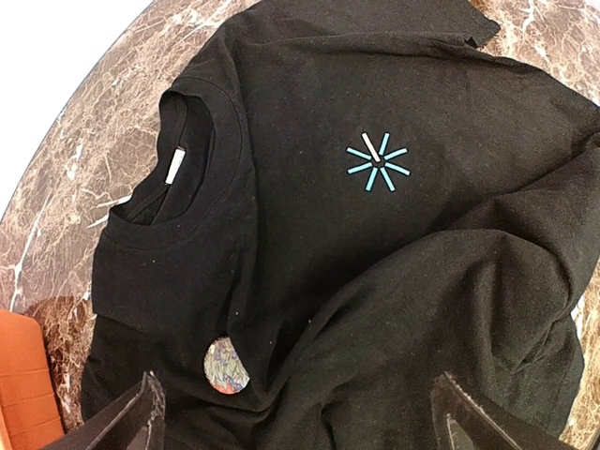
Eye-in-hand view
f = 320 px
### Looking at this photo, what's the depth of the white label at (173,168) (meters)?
It's roughly 0.262 m from the lens.

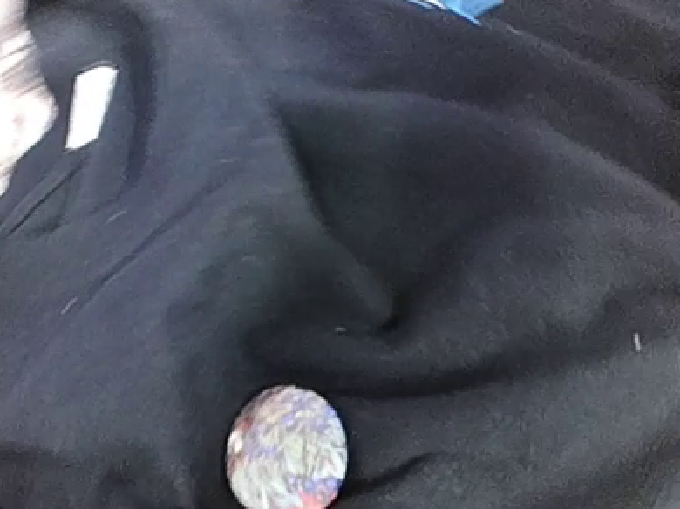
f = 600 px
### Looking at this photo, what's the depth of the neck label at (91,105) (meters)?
It's roughly 0.239 m from the lens.

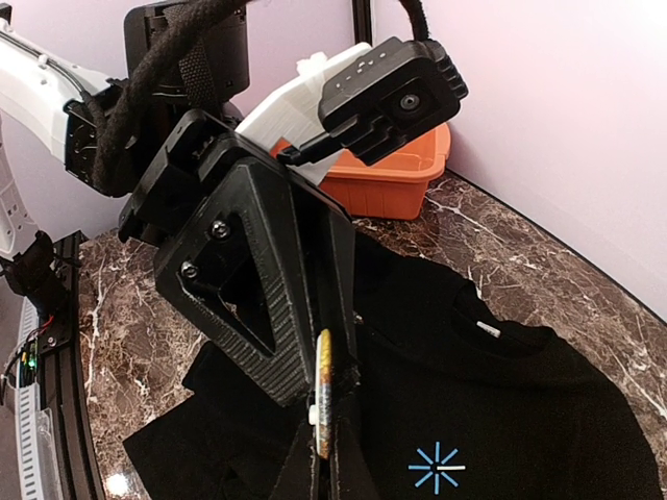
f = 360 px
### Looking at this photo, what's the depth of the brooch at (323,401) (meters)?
It's roughly 0.077 m from the lens.

